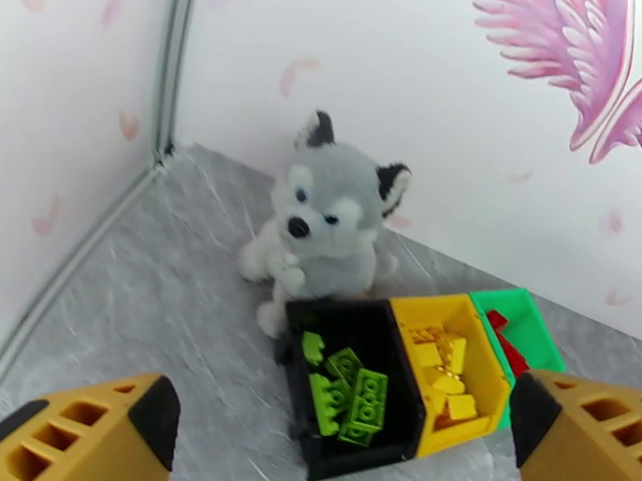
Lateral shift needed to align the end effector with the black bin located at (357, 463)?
right: 0.4 in
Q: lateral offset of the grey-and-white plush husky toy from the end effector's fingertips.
left: 0.8 in
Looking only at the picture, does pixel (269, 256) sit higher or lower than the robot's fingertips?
higher
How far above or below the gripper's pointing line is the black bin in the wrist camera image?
down: 11.2 in
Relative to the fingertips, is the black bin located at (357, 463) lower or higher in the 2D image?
lower
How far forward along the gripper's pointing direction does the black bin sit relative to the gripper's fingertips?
4.4 in
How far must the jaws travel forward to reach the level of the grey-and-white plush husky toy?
9.6 in
